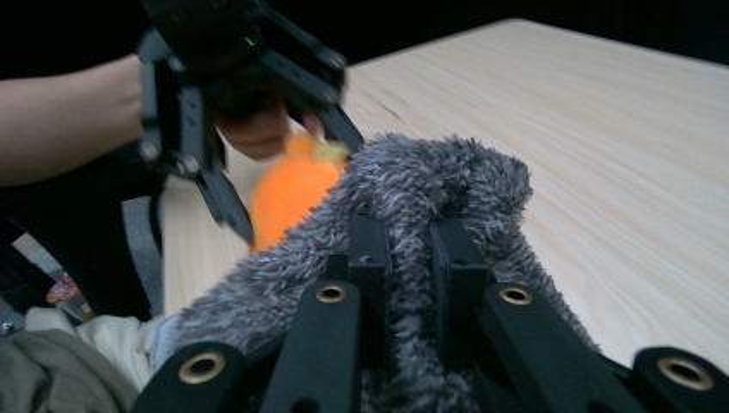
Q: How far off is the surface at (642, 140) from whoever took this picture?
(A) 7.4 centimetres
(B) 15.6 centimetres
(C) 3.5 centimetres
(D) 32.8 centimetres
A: (D)
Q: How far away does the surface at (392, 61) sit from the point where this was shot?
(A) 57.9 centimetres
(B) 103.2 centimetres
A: (A)
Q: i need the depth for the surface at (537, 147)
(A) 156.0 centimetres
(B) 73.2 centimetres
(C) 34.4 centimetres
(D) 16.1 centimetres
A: (C)
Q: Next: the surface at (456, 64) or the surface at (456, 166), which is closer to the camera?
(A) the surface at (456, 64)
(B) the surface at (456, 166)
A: (B)
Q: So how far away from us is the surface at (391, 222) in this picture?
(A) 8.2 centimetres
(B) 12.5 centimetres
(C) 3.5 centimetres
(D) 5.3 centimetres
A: (A)
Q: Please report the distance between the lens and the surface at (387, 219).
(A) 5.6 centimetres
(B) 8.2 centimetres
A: (B)
